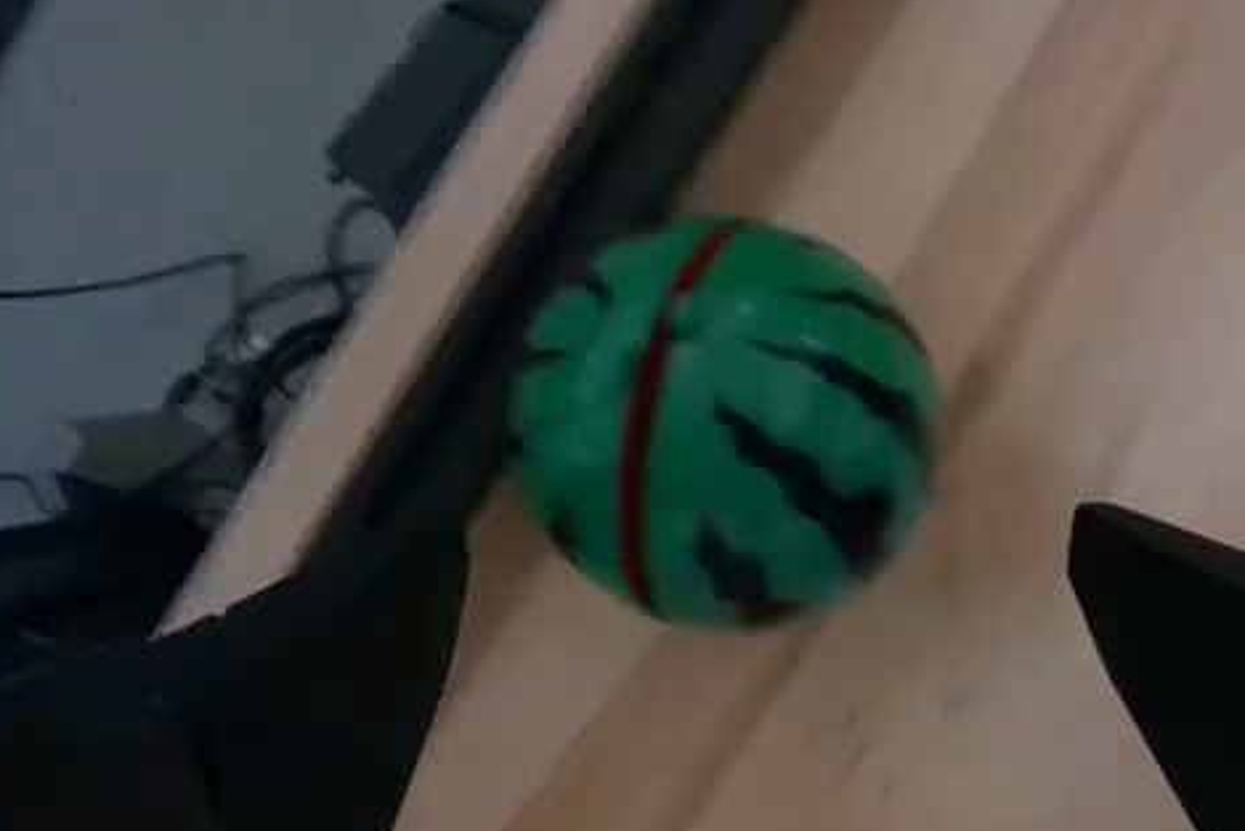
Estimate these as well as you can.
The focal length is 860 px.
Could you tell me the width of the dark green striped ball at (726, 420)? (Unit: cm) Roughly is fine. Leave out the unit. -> 6
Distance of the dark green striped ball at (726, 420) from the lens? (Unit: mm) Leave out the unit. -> 101
